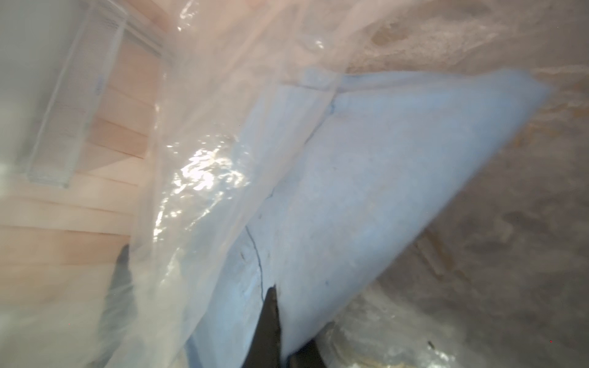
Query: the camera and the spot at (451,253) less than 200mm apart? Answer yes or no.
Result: yes
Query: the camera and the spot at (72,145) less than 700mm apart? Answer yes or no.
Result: yes
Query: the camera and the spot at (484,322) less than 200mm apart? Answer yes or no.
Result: yes
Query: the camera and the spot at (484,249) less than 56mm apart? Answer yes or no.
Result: no
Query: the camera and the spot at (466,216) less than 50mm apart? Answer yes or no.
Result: no
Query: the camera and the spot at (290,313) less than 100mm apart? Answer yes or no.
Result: yes
